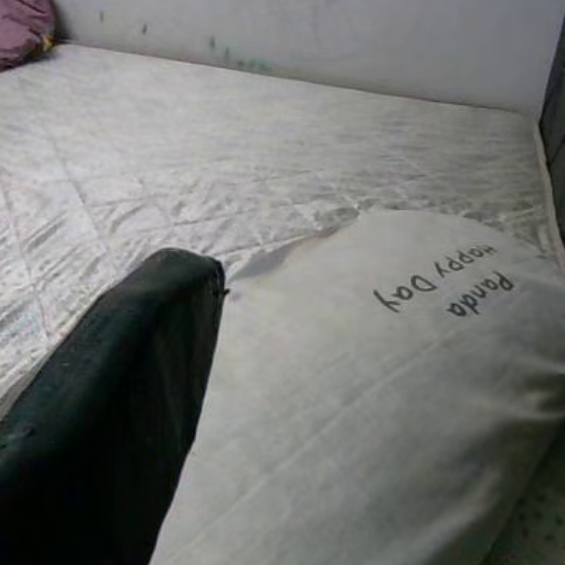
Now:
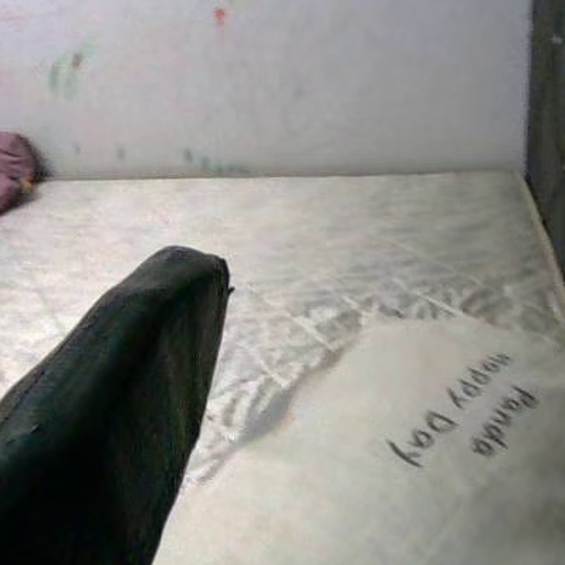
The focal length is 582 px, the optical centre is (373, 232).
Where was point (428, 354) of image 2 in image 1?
[420, 233]
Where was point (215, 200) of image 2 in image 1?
[231, 90]
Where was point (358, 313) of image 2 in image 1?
[356, 211]
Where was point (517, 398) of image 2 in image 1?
[496, 280]
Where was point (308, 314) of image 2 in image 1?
[309, 204]
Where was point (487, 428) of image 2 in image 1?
[464, 296]
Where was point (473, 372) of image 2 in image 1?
[460, 253]
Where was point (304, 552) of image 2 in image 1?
[284, 356]
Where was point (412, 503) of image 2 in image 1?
[386, 337]
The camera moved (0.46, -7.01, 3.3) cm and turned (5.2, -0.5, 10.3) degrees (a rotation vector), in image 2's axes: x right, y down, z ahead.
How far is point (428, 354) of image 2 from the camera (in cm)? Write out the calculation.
Match in image 1: (420, 233)
Lens distortion: small
Without the rotation = (420, 233) rotated by (-5.2, 0.5, -10.3) degrees = (429, 277)
Shift in y = 277 − 354 = -77 px
Pixels from centre = 277 − 232 = 45 px
Depth = (focal length × move down − pixels from centre × move ahead) / shift = (582 × (-7.01) − 45 × 3.3) / (-77) = (-4079.82 − 148.5) / (-77) = -4228.32 / (-77) = 54.9 cm
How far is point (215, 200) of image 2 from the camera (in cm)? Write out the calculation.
Match in image 1: (231, 90)
Lens distortion: small
Without the rotation = (231, 90) rotated by (-5.2, 0.5, -10.3) degrees = (221, 171)
Shift in y = 171 − 200 = -29 px
Pixels from centre = 171 − 232 = -61 px
Depth = (focal length × move down − pixels from centre × move ahead) / shift = (582 × (-7.01) − (-61) × 3.3) / (-29) = (-4079.82 − (-201.3)) / (-29) = -3878.52 / (-29) = 133.7 cm
